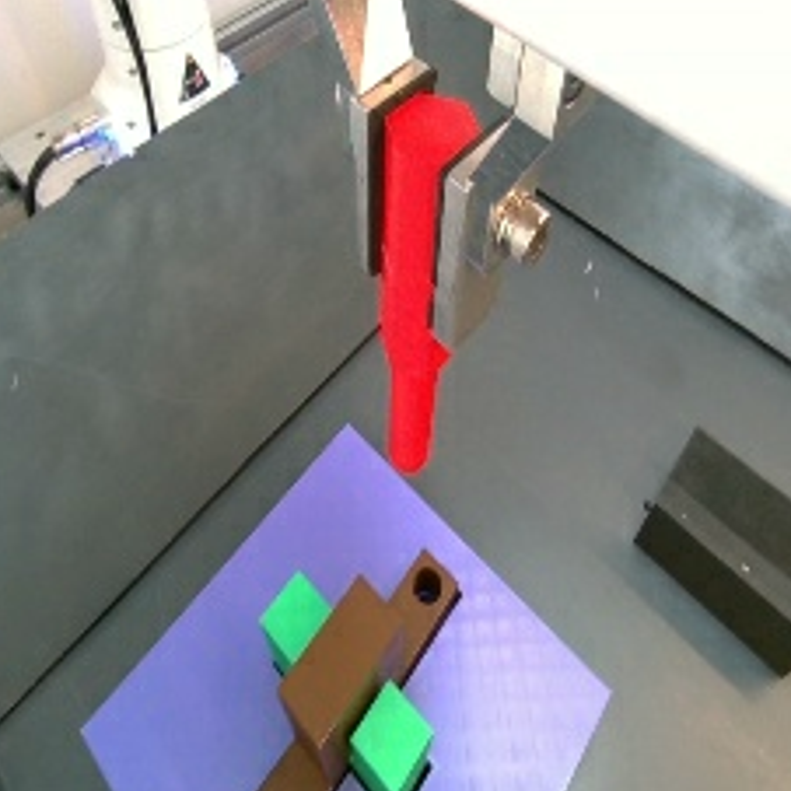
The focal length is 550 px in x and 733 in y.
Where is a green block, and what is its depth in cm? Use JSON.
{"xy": [390, 743], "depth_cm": 27.4}
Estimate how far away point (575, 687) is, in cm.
33.9
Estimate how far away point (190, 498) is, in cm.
44.7
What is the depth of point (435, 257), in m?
0.13
